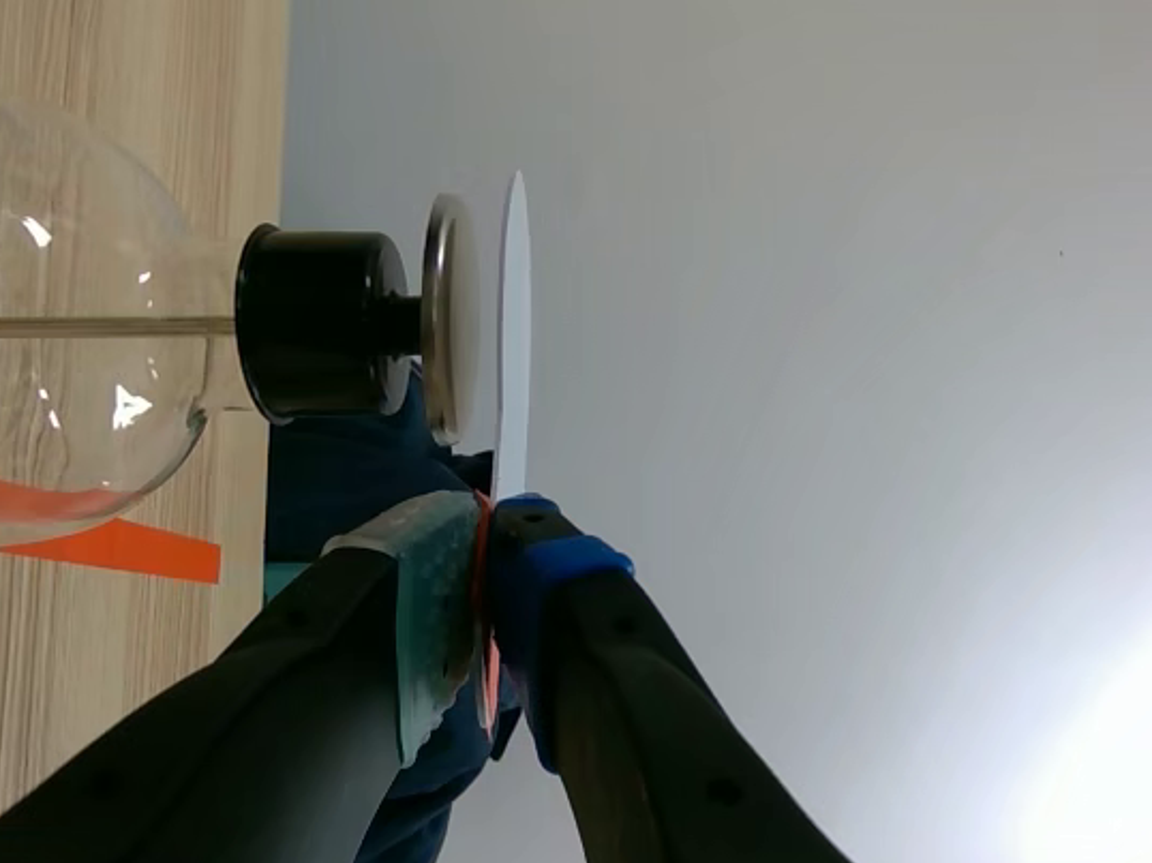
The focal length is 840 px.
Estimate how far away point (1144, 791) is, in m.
1.456
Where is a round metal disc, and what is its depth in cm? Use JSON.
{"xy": [448, 264], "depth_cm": 15.1}
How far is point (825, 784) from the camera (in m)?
1.463
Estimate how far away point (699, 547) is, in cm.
115.7
